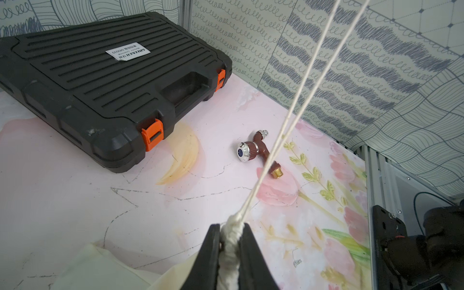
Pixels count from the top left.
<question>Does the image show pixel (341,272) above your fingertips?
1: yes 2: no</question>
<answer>2</answer>
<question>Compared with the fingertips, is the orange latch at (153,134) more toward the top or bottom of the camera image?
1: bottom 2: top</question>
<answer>2</answer>
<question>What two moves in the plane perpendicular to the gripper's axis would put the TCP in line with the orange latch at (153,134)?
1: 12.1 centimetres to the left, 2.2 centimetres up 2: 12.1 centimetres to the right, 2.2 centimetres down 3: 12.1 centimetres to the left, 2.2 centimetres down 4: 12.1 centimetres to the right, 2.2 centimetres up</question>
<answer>3</answer>
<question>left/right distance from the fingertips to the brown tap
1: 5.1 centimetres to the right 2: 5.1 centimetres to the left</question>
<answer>1</answer>
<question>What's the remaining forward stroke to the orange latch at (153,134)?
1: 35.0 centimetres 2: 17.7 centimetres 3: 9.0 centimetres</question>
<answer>2</answer>
